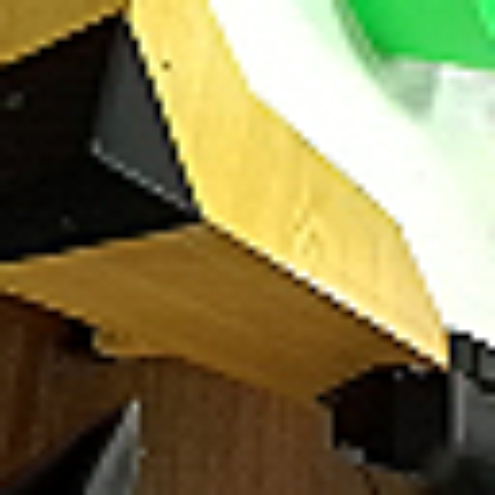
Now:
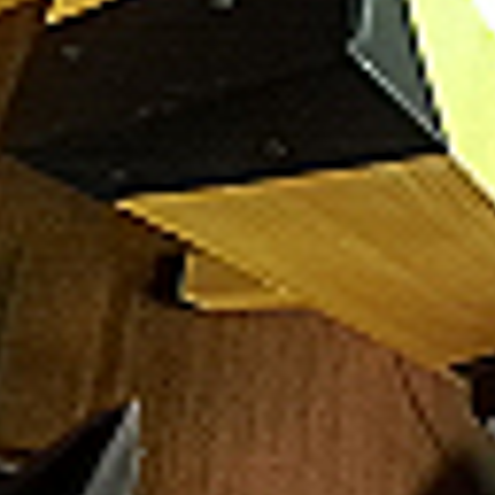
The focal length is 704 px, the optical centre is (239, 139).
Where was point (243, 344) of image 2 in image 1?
[163, 390]
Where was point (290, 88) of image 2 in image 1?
[57, 178]
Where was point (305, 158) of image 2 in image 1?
[97, 229]
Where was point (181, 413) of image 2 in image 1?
hidden
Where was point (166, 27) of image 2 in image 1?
out of view
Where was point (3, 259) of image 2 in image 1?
out of view
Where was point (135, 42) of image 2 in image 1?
out of view
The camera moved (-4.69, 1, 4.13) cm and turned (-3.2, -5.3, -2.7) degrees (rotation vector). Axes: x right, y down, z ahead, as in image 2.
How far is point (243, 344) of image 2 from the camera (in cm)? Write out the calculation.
Same point in image 1: (163, 390)
Lens distortion: small
Corrected for the turn = (163, 390) rotated by (3.2, 5.3, 2.7) degrees = (219, 343)
Disparity in x = 219 - 243 = -24 px
Pixels from centre = 219 - 239 = -20 px
Depth = (focal length · move right - pixels from centre · move ahead) / disparity = (704 · (-4.69) - (-20) · 4.13) / (-24) = (-3301.76 - (-82.6)) / (-24) = -3219.16 / (-24) = 134.1 cm
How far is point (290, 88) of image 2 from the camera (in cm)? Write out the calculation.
Same point in image 1: (57, 178)
Lens distortion: small
Corrected for the turn = (57, 178) rotated by (3.2, 5.3, 2.7) degrees = (125, 131)
Disparity in x = 125 - 290 = -165 px
Pixels from centre = 125 - 239 = -114 px
Depth = (focal length · move right - pixels from centre · move ahead) / disparity = (704 · (-4.69) - (-114) · 4.13) / (-165) = (-3301.76 - (-470.82)) / (-165) = -2830.94 / (-165) = 17.2 cm
